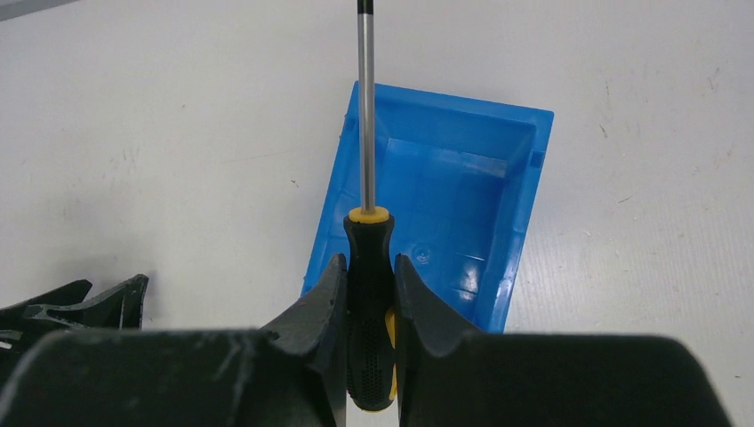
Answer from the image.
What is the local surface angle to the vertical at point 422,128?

2°

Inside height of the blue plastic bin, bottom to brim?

0.110 m

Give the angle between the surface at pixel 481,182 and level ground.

1°

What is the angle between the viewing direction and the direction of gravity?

13°

